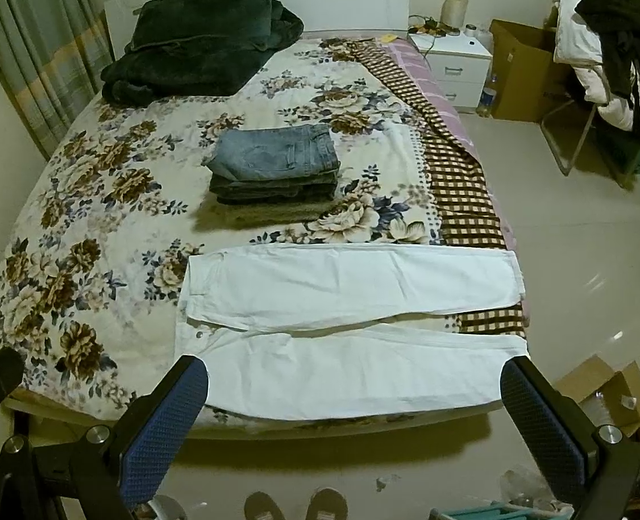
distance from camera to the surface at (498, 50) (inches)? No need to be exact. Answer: 65 inches
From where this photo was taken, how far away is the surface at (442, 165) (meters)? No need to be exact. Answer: 0.99 meters
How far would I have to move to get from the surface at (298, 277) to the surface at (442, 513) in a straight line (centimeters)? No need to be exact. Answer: 90 centimeters
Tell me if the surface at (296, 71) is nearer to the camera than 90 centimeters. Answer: No
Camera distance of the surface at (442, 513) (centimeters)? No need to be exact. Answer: 86 centimeters
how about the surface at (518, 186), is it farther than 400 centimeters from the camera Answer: No
